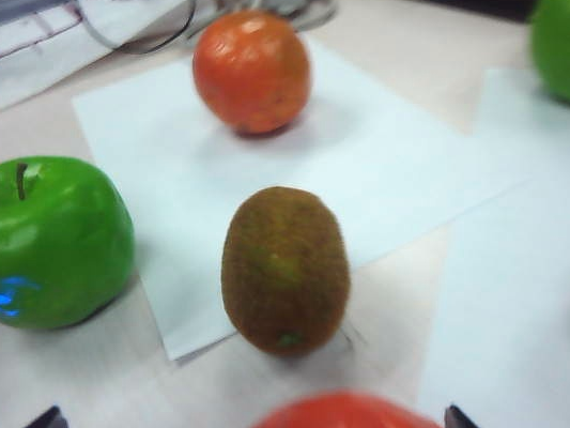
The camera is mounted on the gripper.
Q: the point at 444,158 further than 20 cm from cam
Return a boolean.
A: True
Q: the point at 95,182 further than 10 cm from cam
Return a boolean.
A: True
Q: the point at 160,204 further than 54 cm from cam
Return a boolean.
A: False
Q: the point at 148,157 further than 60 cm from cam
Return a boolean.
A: False
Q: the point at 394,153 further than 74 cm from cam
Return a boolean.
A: False
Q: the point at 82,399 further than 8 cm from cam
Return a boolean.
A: True
